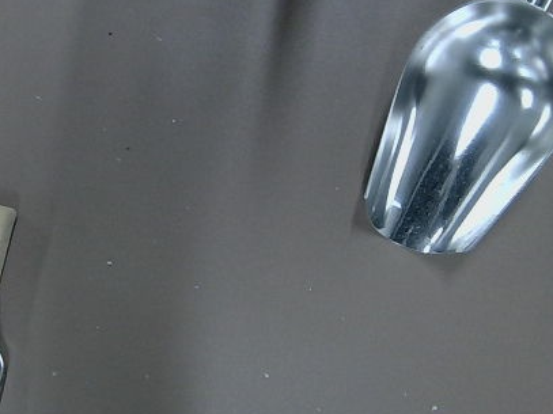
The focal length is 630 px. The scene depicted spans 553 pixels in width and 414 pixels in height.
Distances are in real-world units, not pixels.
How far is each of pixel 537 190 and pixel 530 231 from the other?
0.025 meters

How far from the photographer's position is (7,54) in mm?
380

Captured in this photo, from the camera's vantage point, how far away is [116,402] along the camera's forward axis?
1.227 feet

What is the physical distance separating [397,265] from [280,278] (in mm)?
72

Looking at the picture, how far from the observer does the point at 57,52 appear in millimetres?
383

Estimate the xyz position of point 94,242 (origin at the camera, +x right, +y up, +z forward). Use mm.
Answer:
(-112, -22, 378)

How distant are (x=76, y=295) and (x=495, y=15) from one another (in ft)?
0.960

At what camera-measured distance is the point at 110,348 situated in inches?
14.79

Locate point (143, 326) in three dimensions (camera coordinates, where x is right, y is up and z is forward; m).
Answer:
(-0.081, -0.073, 0.378)

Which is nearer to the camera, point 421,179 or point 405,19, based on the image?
point 421,179

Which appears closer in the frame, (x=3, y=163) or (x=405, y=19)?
(x=3, y=163)

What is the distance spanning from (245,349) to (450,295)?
12.9 centimetres

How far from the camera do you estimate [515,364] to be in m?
0.394

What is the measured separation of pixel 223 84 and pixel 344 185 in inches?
3.84

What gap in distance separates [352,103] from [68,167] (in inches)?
7.10

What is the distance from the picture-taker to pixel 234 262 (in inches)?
15.14

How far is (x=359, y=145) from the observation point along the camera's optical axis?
15.54 inches

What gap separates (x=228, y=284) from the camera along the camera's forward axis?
0.383m

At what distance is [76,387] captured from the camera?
0.373 m

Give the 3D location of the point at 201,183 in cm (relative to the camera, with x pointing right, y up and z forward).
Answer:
(-4.6, 1.4, 38.6)
